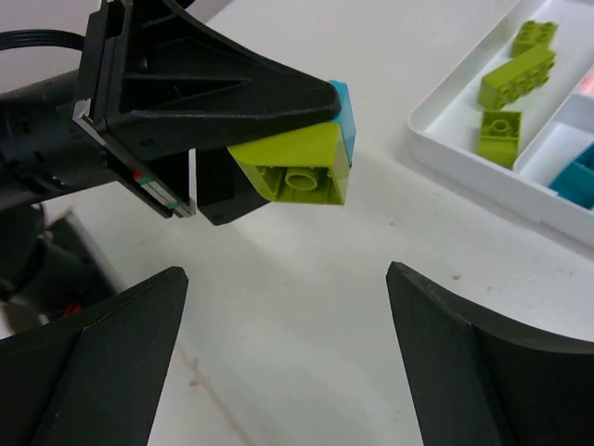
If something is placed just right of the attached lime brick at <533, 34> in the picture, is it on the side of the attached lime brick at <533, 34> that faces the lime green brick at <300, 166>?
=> No.
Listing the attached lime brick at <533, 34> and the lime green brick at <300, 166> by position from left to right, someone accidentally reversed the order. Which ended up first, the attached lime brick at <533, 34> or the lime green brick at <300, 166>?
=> The attached lime brick.
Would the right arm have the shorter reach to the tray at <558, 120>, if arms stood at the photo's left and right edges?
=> Yes.
